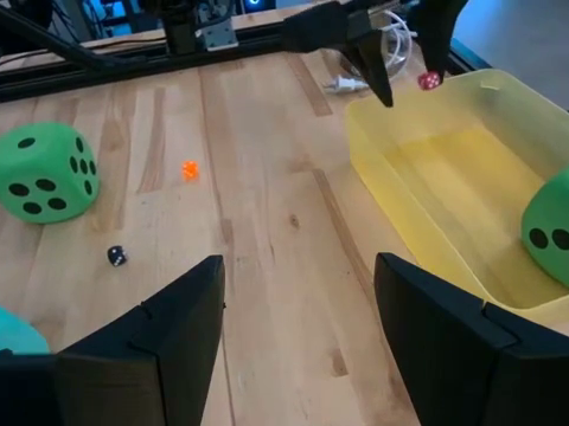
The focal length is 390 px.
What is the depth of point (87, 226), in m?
0.404
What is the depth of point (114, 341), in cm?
6.2
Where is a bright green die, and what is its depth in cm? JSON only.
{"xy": [43, 181], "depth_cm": 36.9}
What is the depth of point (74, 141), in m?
0.396
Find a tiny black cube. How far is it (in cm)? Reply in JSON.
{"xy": [116, 255], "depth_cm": 36.0}
